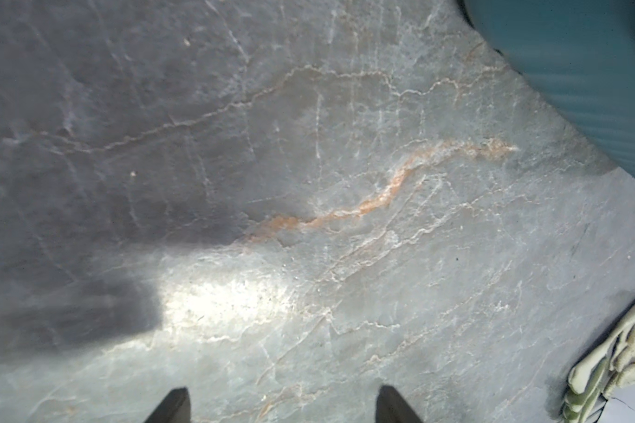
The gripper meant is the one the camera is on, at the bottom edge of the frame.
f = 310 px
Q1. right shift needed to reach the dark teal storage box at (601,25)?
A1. Yes.

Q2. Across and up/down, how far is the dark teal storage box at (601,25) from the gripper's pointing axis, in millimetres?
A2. right by 96, up by 97

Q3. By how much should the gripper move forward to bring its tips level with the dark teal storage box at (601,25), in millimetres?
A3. 44

